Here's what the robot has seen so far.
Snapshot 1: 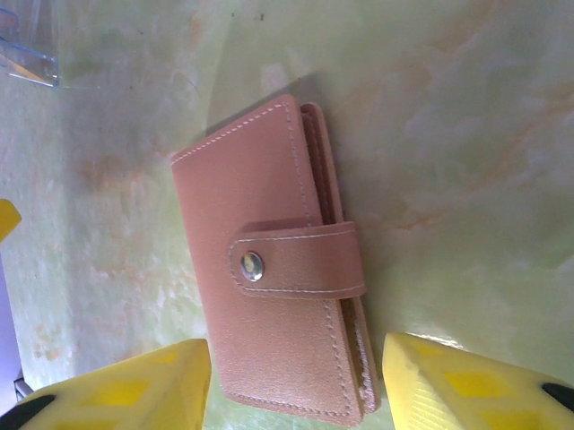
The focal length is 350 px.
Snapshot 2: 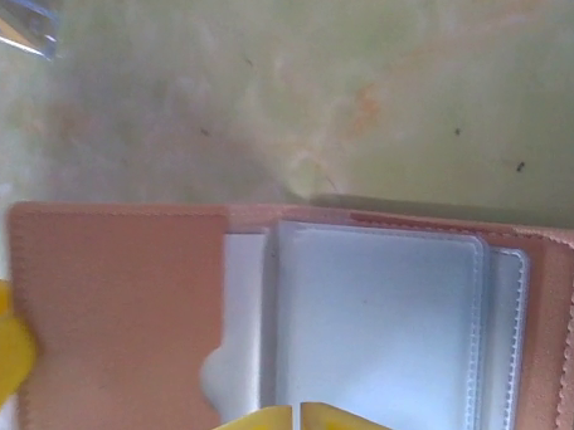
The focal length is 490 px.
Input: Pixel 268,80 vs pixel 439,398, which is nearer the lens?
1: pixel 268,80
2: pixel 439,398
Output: 2
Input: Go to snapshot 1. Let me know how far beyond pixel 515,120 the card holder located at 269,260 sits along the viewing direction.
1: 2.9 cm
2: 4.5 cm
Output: 1
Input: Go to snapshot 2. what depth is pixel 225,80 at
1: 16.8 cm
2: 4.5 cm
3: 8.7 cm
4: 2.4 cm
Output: 1
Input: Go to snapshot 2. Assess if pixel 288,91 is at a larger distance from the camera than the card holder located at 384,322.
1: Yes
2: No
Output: 1
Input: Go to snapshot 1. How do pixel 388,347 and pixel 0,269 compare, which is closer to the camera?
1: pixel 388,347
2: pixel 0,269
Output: 1
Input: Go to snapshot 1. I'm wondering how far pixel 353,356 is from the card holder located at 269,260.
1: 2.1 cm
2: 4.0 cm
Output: 2
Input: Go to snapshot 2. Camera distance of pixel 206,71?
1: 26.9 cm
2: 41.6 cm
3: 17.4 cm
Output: 3
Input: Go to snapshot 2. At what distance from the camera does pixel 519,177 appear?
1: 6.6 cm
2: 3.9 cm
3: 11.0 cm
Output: 3
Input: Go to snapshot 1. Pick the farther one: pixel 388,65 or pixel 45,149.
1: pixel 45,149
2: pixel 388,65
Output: 1
